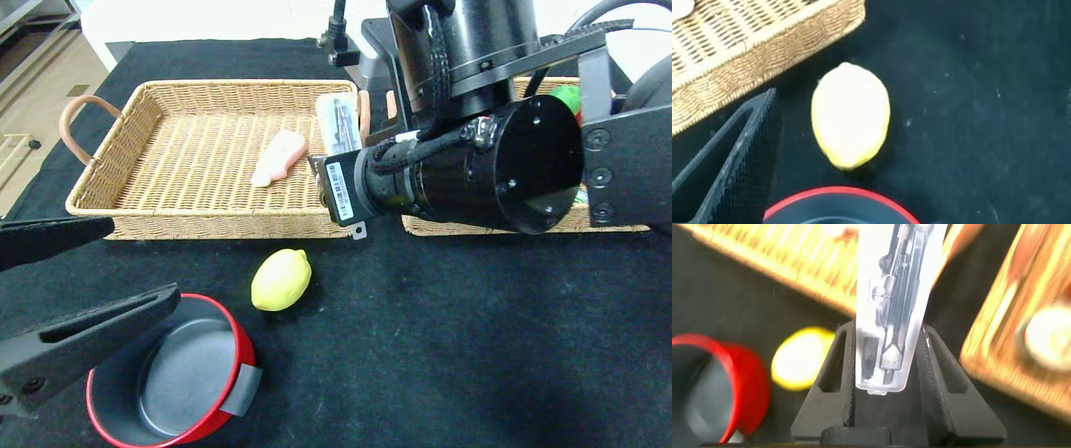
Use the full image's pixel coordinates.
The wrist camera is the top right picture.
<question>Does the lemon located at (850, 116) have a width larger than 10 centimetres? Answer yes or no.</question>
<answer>No.</answer>
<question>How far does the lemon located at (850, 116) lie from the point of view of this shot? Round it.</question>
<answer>I'd estimate 12 inches.</answer>
